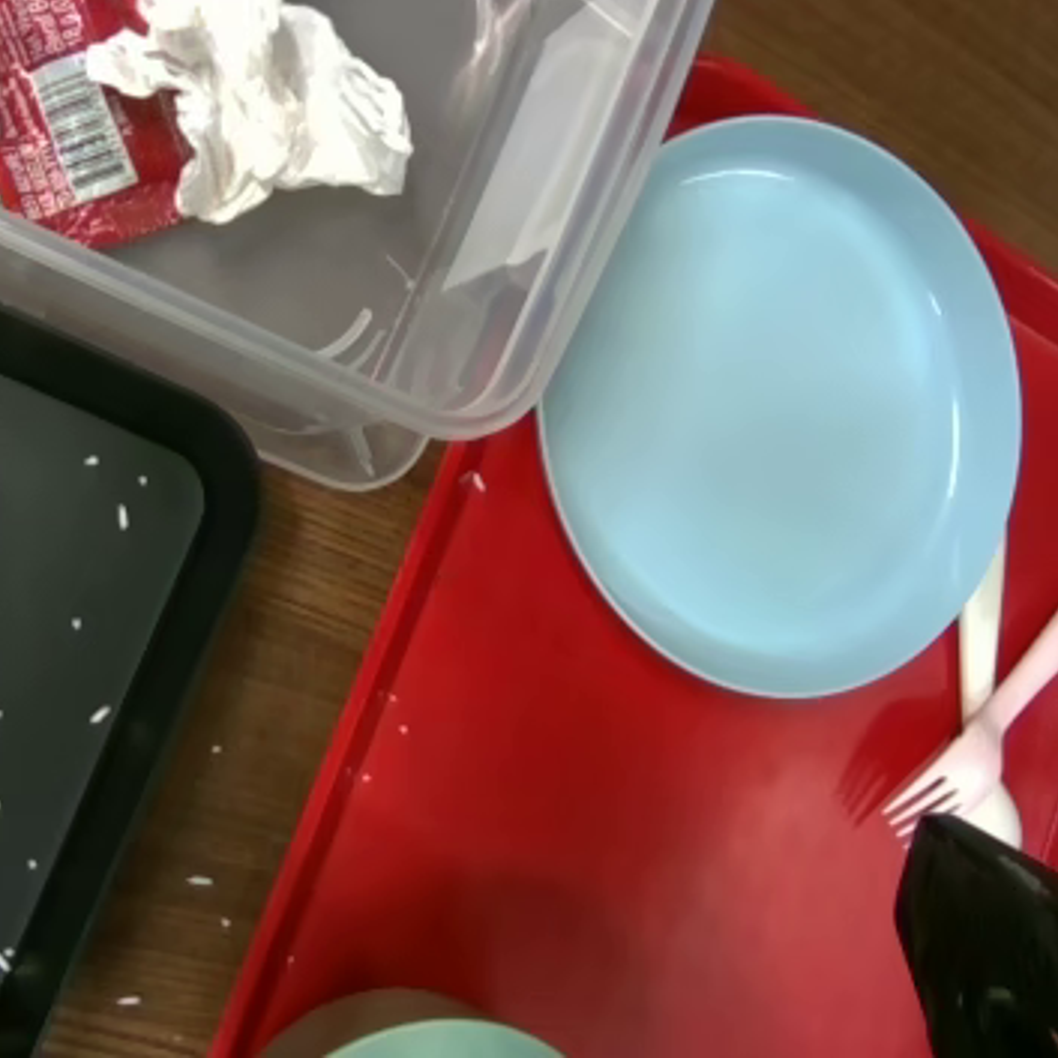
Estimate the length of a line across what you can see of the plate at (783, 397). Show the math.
Actual size ≈ 18.2 cm
Opposite edges: (679, 663), (911, 172)
Size in the image = √((911 - 679)² + (663 - 172)²) = 543 px
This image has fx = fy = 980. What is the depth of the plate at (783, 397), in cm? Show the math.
Depth = focal length × actual size / size in the image = 980 × 18.2 / 543 = 32.8 cm
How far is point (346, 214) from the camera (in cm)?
27.6
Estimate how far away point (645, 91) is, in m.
0.198
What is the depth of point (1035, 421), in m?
0.367
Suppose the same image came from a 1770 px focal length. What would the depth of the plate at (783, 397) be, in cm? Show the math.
Depth = focal length × actual size / size in the image = 1770 × 18.2 / 543 = 59.3 cm
